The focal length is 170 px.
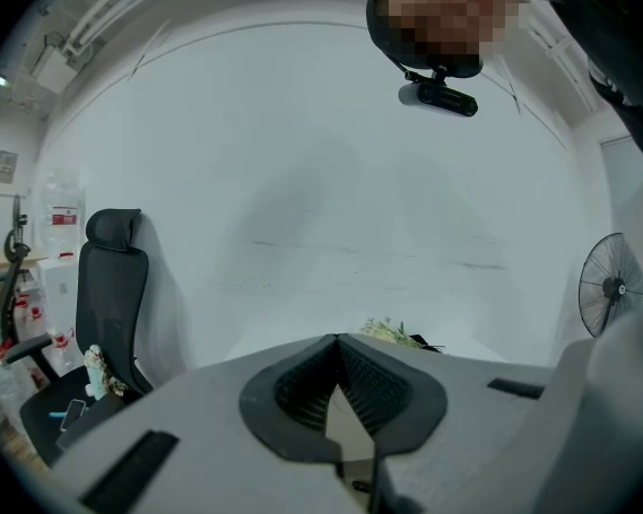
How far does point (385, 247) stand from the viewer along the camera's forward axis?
0.52m

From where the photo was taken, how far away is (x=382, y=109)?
1.544 feet

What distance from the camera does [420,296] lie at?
20.75 inches

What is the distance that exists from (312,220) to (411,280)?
38.1 cm

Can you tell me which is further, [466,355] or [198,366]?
[198,366]

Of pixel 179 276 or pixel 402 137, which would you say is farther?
pixel 179 276

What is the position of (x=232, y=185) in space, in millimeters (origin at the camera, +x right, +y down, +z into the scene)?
(-294, -230, 501)

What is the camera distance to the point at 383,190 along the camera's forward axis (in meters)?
0.50

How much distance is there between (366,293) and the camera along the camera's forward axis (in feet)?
1.73

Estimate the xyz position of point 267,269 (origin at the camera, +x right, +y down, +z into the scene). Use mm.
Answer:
(-170, 39, 523)

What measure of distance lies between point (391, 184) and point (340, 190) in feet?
0.56

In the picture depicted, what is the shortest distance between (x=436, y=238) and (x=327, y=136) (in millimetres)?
509

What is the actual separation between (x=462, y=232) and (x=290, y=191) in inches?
24.61

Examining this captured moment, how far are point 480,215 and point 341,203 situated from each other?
1.847ft

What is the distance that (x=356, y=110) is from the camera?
473mm

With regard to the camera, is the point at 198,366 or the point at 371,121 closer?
the point at 371,121

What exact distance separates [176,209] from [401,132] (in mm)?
851

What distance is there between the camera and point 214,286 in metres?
0.53

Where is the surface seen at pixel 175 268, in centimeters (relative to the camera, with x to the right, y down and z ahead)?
(-53.5, 4.5, 52.6)

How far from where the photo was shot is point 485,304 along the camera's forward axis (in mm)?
530

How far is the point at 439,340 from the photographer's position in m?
0.54
